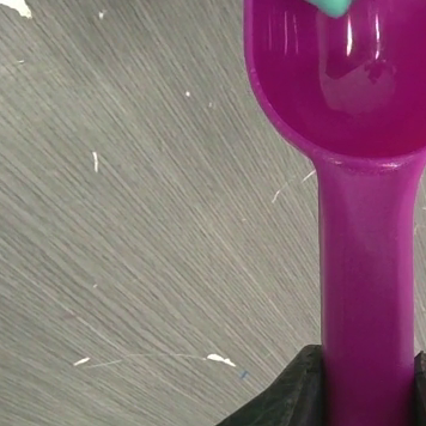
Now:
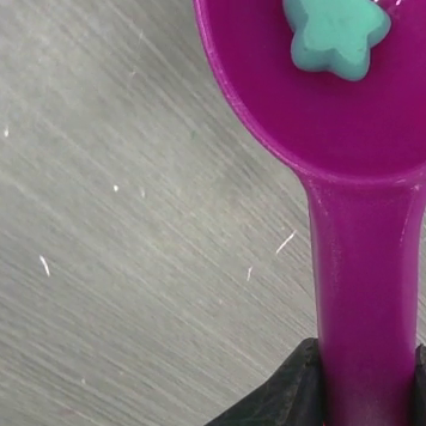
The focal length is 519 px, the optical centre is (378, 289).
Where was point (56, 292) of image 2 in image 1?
[98, 191]
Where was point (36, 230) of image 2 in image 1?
[98, 123]
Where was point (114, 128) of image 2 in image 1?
[205, 34]
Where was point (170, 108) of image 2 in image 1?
hidden
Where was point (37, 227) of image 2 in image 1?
[100, 121]
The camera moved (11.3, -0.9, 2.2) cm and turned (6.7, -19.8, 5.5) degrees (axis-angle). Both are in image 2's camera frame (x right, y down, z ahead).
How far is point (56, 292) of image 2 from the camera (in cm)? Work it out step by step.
In image 1: (98, 191)
Lens distortion: small
Corrected for the turn = (98, 191) rotated by (-6.7, 19.8, -5.5) degrees = (298, 276)
Parallax in x = 298 − 56 = 242 px
Pixels from centre = 298 − 378 = -80 px
Depth = (focal length × move right − pixels from centre × move ahead) ÷ parallax = (519 × 11.3 − (-80) × 2.2) ÷ 242 = (5864.7 − (-176)) ÷ 242 = 6040.7 ÷ 242 = 25.0 cm
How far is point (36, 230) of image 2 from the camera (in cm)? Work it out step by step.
In image 1: (98, 123)
Lens distortion: too large to triangulate
Depth ≈ 23.2 cm
